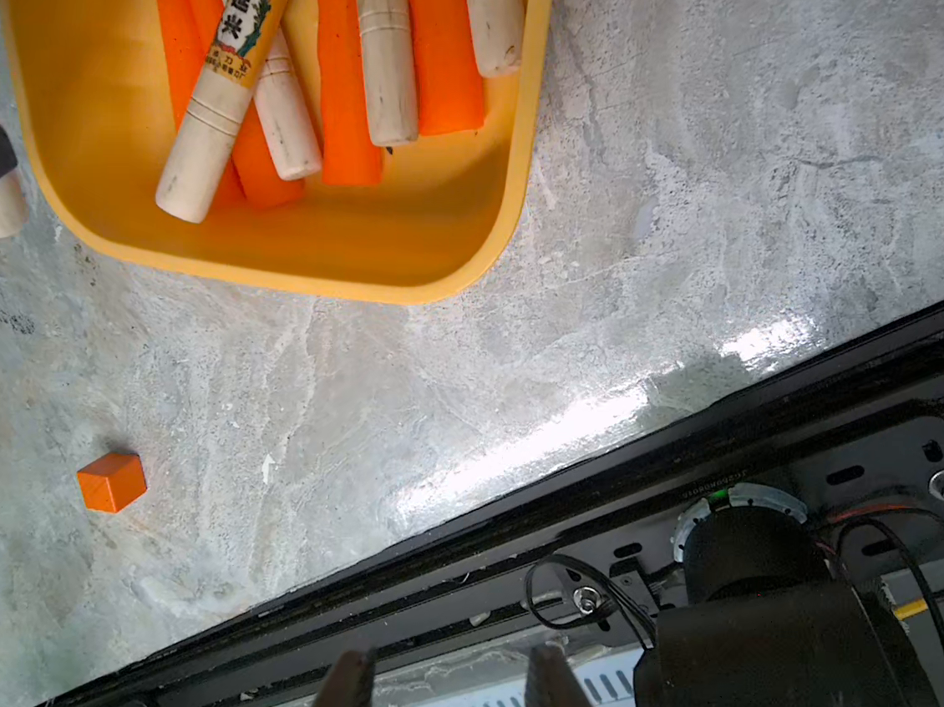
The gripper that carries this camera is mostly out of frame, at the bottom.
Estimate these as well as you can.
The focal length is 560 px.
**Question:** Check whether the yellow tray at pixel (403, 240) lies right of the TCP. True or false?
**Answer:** false

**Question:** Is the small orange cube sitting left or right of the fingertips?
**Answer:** left

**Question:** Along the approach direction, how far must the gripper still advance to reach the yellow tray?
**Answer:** roughly 21.1 centimetres

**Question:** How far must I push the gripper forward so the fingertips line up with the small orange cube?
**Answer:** roughly 25.9 centimetres

